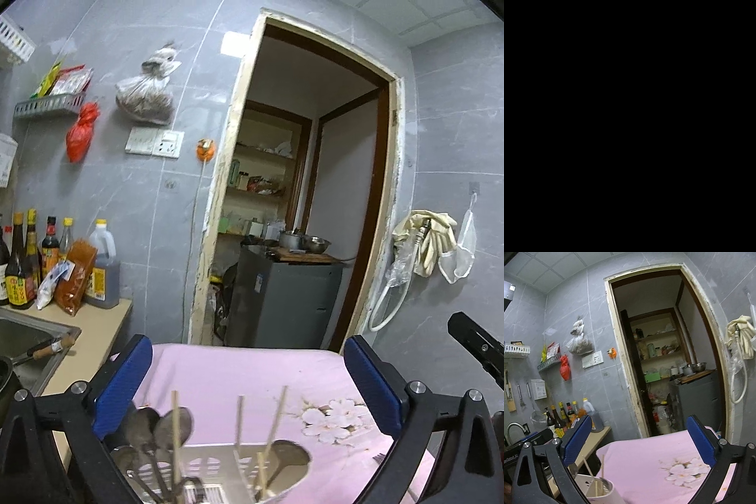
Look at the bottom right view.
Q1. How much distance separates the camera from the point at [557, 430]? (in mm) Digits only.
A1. 694

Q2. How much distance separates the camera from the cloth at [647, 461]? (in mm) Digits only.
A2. 370

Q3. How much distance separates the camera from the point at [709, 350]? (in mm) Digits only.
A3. 1096

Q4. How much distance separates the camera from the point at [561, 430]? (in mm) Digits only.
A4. 697

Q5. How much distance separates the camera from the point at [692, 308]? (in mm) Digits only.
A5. 1141

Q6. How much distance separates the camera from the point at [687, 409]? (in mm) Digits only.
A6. 1055

